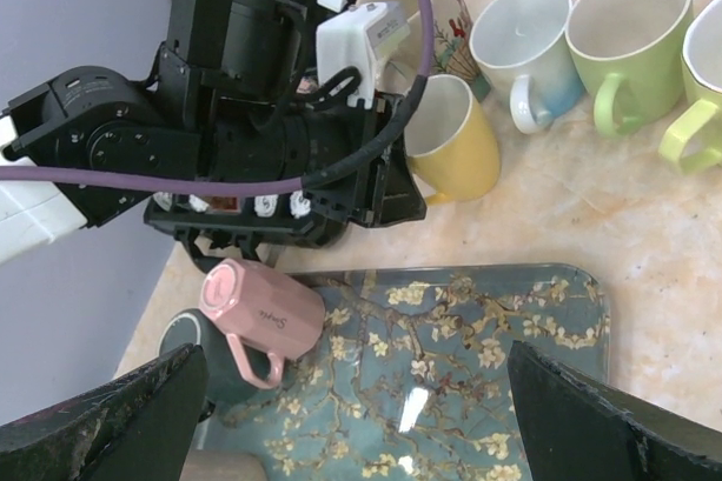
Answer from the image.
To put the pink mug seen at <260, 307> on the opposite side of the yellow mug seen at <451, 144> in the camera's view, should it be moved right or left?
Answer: right
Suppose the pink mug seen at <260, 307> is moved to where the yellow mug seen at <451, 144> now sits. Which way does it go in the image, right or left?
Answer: right
